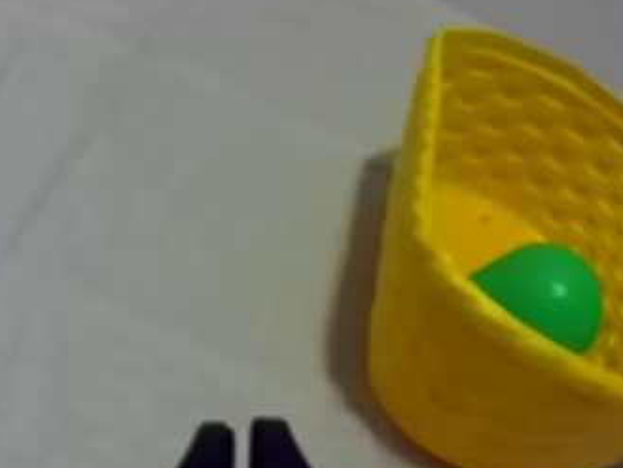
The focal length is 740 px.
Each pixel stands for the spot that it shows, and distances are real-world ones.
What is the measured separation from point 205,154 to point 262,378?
0.131 m

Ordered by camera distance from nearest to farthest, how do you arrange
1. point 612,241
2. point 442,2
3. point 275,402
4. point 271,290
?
point 275,402
point 271,290
point 612,241
point 442,2

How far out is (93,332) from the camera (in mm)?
287

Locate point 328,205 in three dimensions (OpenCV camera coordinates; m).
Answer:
(0.009, -0.015, 0.390)

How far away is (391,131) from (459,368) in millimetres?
227

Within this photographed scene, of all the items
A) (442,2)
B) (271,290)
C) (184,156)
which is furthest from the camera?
(442,2)

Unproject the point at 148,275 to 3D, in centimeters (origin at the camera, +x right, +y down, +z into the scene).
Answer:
(-7.1, 1.8, 31.6)

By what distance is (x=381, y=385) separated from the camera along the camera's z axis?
30.3cm

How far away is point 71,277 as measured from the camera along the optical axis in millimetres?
300

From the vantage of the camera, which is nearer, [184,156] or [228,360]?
[228,360]

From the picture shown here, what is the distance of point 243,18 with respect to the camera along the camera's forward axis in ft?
1.566

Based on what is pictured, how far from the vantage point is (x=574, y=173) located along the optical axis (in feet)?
1.377

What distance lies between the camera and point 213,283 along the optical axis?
0.327 metres

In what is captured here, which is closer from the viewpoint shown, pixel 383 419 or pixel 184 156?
pixel 383 419

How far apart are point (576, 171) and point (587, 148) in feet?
0.054

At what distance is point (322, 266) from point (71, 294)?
4.90 inches

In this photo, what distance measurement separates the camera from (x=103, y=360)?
0.280 meters

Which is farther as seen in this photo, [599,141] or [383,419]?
[599,141]

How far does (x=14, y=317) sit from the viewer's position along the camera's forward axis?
0.277 metres

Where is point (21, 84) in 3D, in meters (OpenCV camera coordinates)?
(-0.152, -0.081, 0.364)

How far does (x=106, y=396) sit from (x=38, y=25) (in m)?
0.241

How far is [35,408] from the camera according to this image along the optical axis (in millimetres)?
255

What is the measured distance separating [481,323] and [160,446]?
128 millimetres
